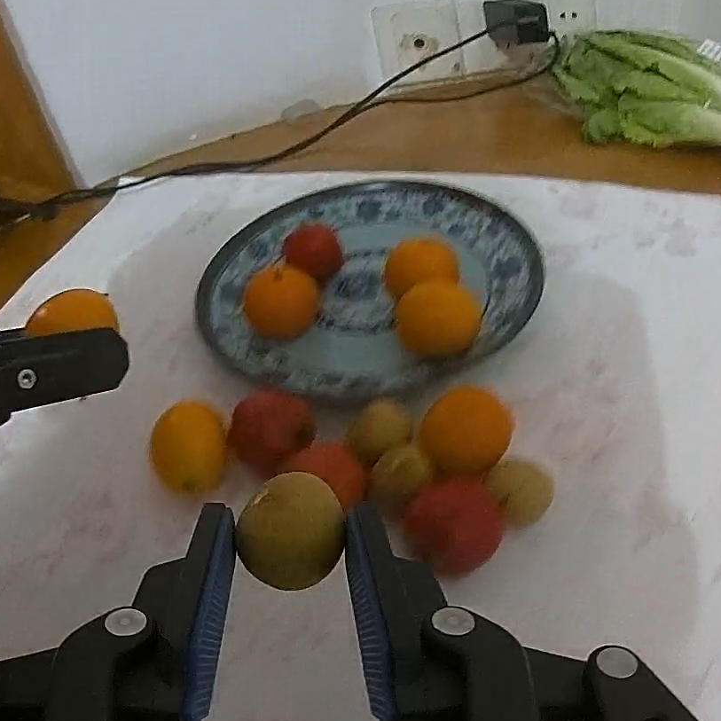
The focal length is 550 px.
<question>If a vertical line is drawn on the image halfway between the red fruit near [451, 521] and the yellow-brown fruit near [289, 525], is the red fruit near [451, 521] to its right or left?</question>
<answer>right</answer>
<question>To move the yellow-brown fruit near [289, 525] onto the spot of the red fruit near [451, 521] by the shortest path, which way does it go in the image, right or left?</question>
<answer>right</answer>
